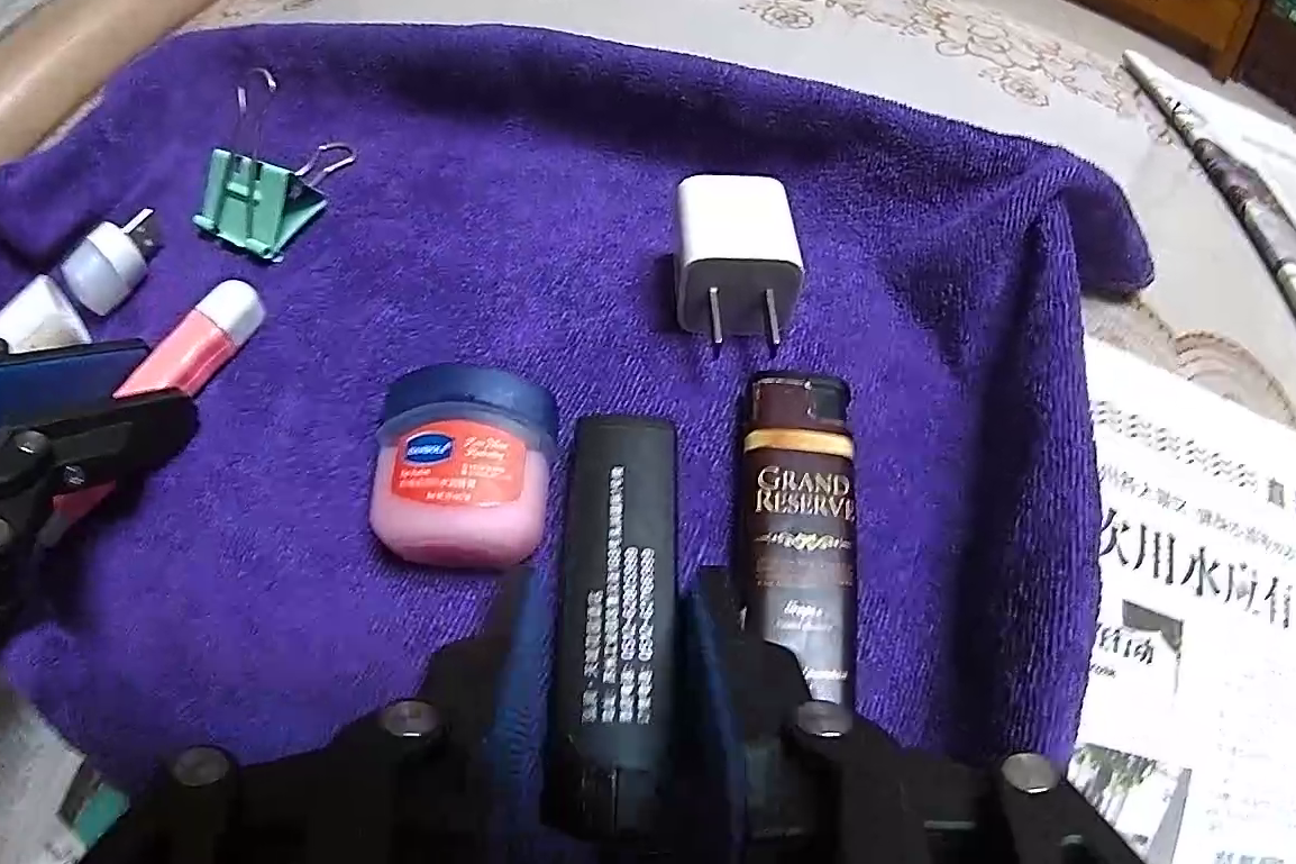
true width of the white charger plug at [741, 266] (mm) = 27
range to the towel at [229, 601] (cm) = 12.8
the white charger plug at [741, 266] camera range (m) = 0.142
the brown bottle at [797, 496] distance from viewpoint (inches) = 5.0
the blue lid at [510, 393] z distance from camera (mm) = 130
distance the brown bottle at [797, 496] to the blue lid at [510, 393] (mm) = 58
